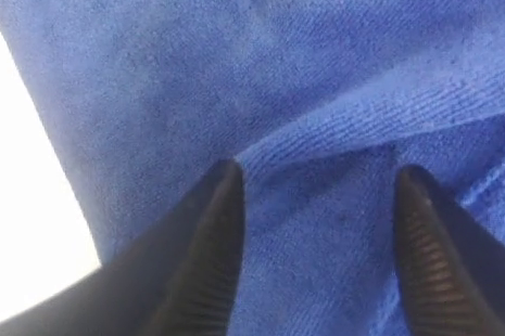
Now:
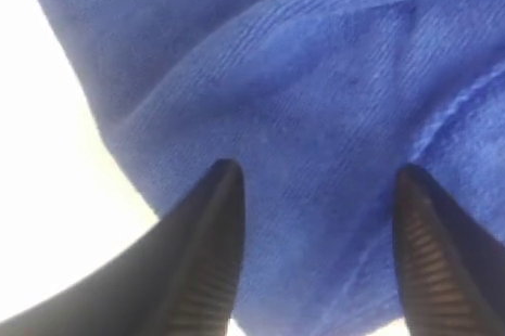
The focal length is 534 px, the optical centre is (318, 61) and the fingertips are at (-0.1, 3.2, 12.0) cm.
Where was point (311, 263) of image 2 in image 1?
out of view
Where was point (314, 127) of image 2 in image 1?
[308, 265]
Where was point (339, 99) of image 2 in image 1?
[330, 236]
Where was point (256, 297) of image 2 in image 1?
out of view
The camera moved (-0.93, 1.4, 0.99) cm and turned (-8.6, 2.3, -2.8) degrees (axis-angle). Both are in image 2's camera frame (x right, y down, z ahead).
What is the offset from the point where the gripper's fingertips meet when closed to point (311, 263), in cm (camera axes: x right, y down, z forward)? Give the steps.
Same point in image 1: out of view, so can't triangulate
Depth ≈ 13.5 cm
Right of the camera = (x − centre x) × depth / focal length = (311 − 318) × 13.5 / 534 = -0.2 cm
Down from the camera = (y − centre y) × depth / focal length = (263 − 61) × 13.5 / 534 = 5.1 cm
From the fingertips = (right, down, depth) − fingertips = (-0.2, 5.1, 13.5) − (-0.1, 3.2, 12.0) = (-0.1, 1.9, 1.5) cm
If I closed now, would that point be between the fingertips? no
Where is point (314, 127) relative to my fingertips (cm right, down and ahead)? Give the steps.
Same point in image 1: (308, 265)
Lens distortion: small
Without the rotation = (308, 265) rotated by (8.6, -2.3, 2.8) degrees = (280, 177)
Parallax in y = 177 − 127 = 50 px
Pixels from centre = 177 − 61 = 116 px
Depth = (focal length × move down − pixels from centre × move ahead) / parallax = (534 × 1.4 − 116 × 0.99) / 50 = (747.6 − 114.84) / 50 = 632.76 / 50 = 12.7 cm
Right of the camera = (x − centre x) × depth / focal length = (314 − 318) × 12.7 / 534 = -0.1 cm
Down from the camera = (y − centre y) × depth / focal length = (127 − 61) × 12.7 / 534 = 1.6 cm
From the fingertips = (right, down, depth) − fingertips = (-0.1, 1.6, 12.7) − (-0.1, 3.2, 12.0) = (0.0, -1.6, 0.7) cm
If I closed now, would that point be between the fingertips? maybe
